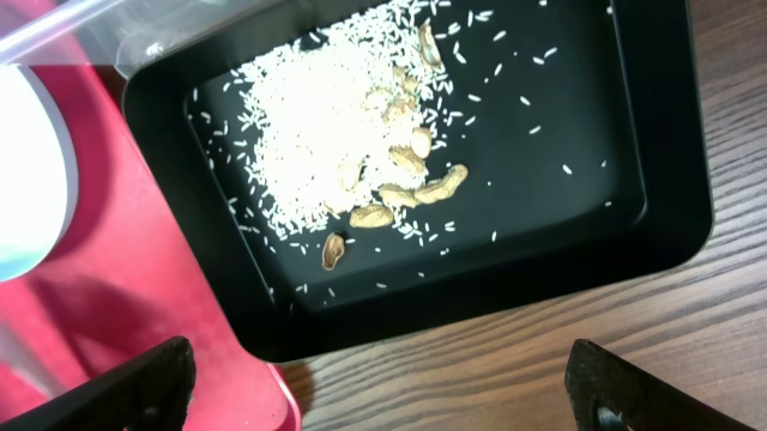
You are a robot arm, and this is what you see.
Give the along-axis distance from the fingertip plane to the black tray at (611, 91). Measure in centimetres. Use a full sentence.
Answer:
Depth-wise, along the approach, the black tray at (611, 91) lies in front of the fingers by 14.7 cm.
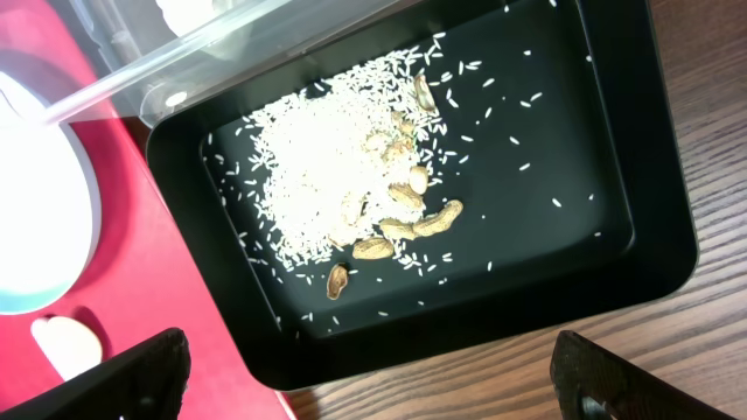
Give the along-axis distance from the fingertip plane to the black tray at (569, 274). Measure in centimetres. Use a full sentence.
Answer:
Depth-wise, along the approach, the black tray at (569, 274) lies in front of the fingers by 13.1 cm.
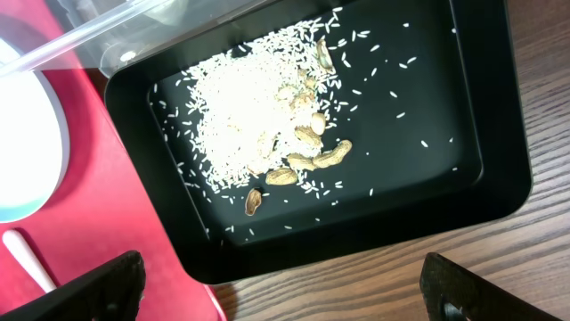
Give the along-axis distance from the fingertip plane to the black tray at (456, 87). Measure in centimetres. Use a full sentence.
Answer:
Depth-wise, along the approach, the black tray at (456, 87) lies in front of the fingers by 14.7 cm.
